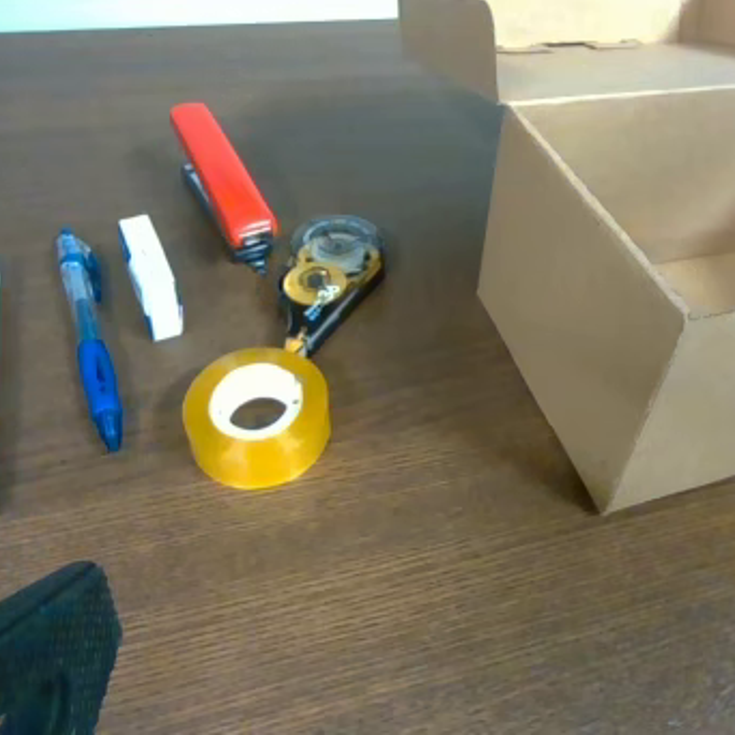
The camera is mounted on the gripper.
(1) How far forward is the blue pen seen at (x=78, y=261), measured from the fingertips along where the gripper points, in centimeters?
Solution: Roughly 23.6 cm
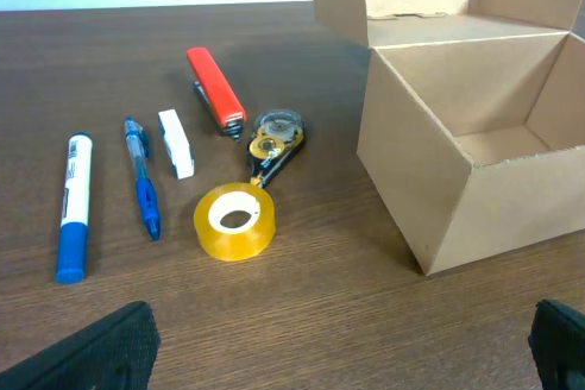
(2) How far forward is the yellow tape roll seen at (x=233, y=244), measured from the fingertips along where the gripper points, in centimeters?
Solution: Roughly 13.8 cm
